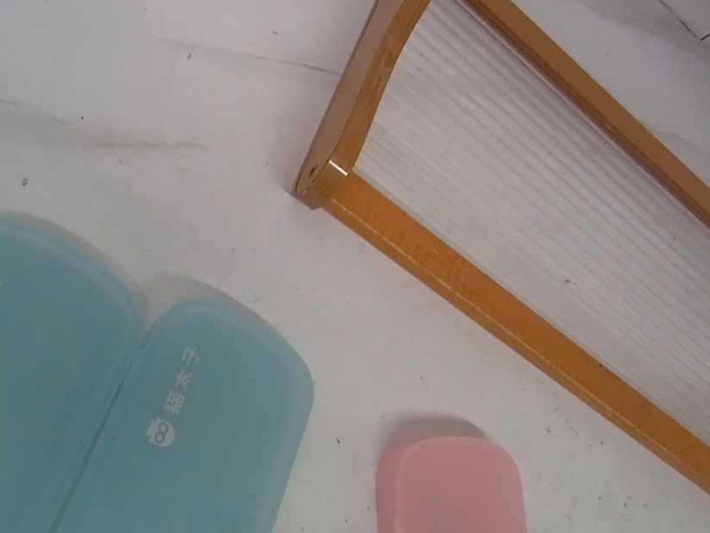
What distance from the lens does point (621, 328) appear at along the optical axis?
0.383 m

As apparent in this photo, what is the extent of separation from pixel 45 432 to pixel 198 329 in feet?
0.221

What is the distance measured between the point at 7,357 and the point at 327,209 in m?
0.152

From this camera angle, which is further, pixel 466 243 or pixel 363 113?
pixel 466 243

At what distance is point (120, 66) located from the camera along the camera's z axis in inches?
9.64

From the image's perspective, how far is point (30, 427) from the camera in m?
0.170

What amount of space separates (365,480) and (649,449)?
18.5 centimetres

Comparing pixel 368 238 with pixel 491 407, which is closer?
pixel 368 238

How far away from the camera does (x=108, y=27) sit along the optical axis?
0.247 meters

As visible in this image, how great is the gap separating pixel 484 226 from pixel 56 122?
0.734ft

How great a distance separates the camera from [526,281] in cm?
34.5

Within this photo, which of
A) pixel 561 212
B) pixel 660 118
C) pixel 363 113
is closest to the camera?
pixel 363 113

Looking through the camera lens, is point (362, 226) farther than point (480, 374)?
No

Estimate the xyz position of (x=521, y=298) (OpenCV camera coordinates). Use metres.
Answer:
(0.085, 0.018, 0.339)

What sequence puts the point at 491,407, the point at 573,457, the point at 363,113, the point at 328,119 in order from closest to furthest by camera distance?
the point at 363,113
the point at 328,119
the point at 491,407
the point at 573,457

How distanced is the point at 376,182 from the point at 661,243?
224 mm

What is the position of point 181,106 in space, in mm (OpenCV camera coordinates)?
(-79, -67, 257)

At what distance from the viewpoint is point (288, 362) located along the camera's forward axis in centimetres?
23.3

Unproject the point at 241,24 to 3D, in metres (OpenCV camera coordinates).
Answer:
(-0.058, -0.111, 0.290)

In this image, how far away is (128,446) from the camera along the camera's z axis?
0.188 meters

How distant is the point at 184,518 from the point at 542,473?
206 millimetres

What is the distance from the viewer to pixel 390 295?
29.7 centimetres

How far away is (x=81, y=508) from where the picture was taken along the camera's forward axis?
0.174 metres
